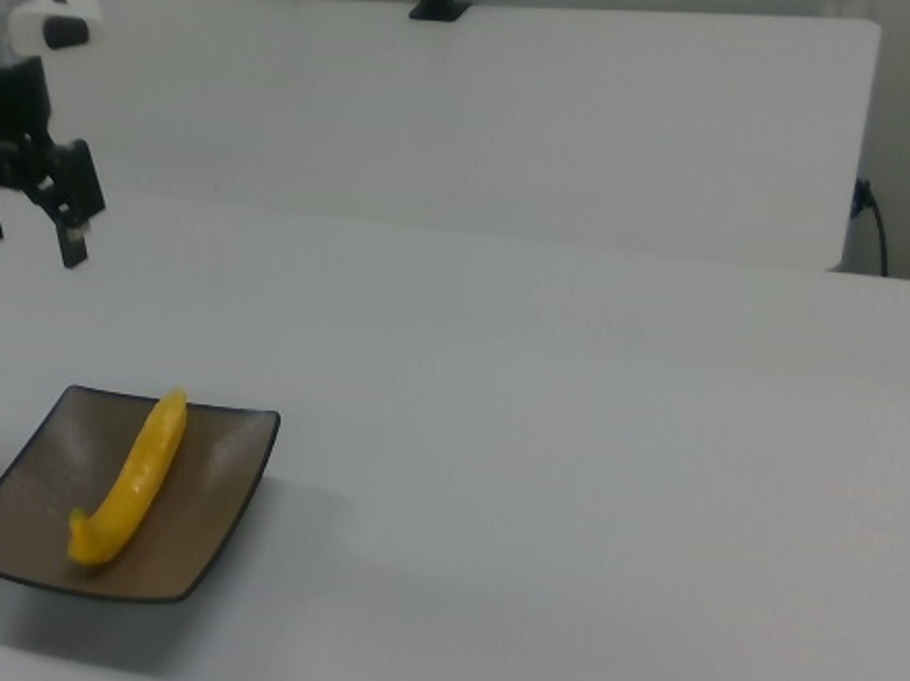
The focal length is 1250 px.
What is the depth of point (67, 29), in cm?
88.7
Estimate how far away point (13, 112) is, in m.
0.904
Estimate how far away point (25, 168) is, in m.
0.935
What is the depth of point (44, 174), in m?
0.948
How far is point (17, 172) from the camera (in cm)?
93.2
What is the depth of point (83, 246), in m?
0.961
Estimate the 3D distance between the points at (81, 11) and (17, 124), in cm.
9.5
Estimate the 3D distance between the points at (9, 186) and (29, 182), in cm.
3.0
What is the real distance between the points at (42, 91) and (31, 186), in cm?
7.1
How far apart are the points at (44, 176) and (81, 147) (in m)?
0.048
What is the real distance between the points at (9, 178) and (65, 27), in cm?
12.6
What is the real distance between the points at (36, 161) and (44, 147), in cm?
1.3
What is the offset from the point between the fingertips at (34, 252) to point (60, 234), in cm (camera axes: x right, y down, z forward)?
3.0, -1.3, -4.8
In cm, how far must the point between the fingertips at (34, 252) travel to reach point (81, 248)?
5.8
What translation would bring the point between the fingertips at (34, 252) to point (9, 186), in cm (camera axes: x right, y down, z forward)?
-1.1, -5.0, -4.1
